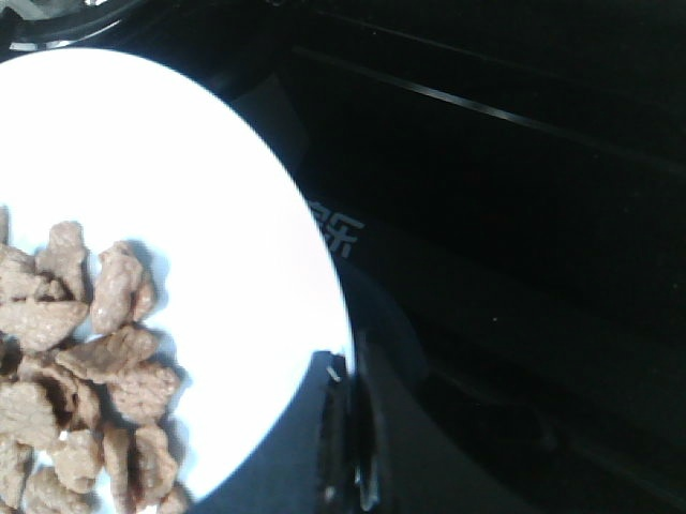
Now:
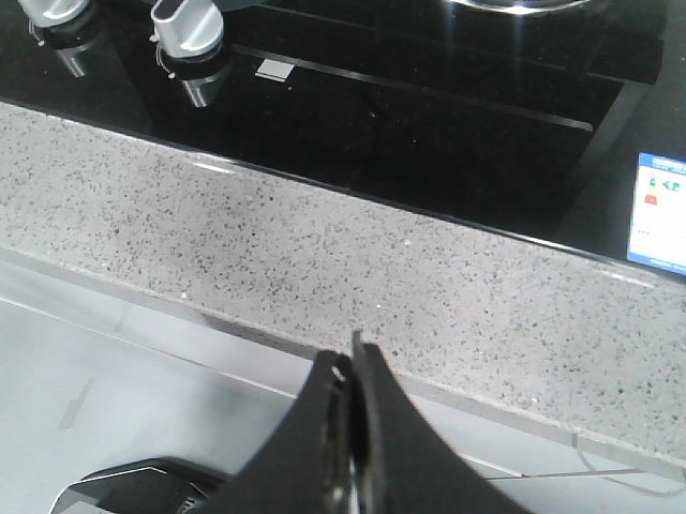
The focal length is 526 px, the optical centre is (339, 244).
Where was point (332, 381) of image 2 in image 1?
on the gripper
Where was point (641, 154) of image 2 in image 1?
out of view
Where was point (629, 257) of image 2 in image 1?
out of view
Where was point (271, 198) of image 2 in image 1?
out of view
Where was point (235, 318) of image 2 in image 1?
out of view
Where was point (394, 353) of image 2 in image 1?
out of view
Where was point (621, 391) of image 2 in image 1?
out of view
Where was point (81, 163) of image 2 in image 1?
out of view
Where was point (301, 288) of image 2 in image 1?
out of view
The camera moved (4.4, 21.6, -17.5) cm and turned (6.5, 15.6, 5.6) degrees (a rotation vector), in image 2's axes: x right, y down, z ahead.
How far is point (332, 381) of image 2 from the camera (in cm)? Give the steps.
Same point in image 1: it moves with the camera, so can't triangulate
Estimated depth ≈ 9.6 cm
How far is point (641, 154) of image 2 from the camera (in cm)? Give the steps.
Same point in image 1: out of view, so can't triangulate
Estimated depth ≈ 28.7 cm
